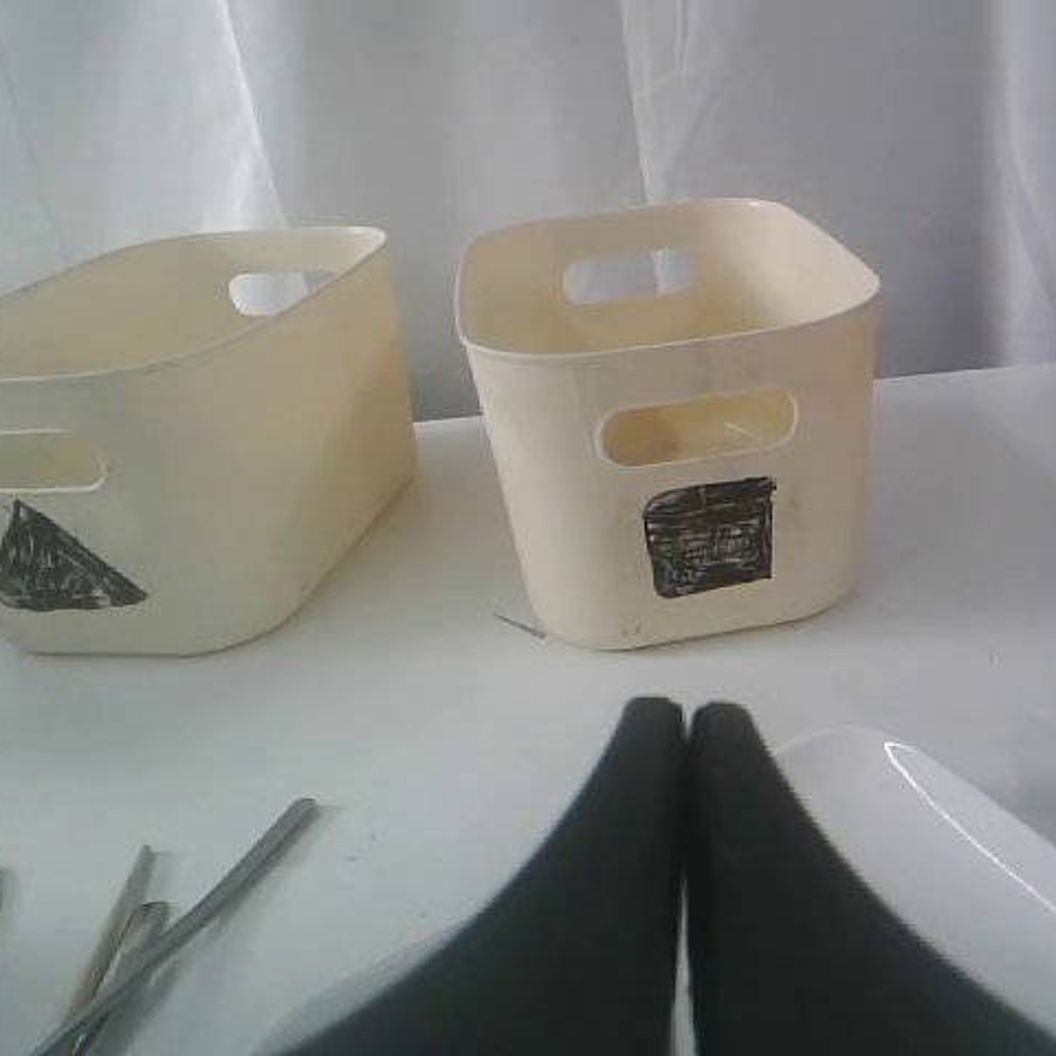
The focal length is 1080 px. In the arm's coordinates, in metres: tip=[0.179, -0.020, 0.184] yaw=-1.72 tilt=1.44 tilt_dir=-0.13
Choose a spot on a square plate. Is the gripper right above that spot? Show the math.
Square plate: pixel (975, 861)
Going straight down, the gripper lands: below the image
Gap right in the image ~ 0.069 m
Gap up in the image ~ 0.163 m
Image right, in the arm's axes = (cos(yaw), sin(yaw)) = (cos(-1.72), sin(-1.72)) = (-0.149, -0.989)
Image up, in the arm's axes = (-sin(yaw), cos(yaw)) = (0.989, -0.149)
Move = gap right * image right + gap up * image up = 0.069 * (-0.149, -0.989) + 0.163 * (0.989, -0.149) = (0.151, -0.093) m
Goal = tip + move = (0.179, -0.020) + (0.151, -0.093) = (0.330, -0.113) m
Length of the move = sqrt(0.151**2 + (-0.093)**2) = 0.177 m
Lined up (within 0.02 m)? 0.177 >= 0.02, so no
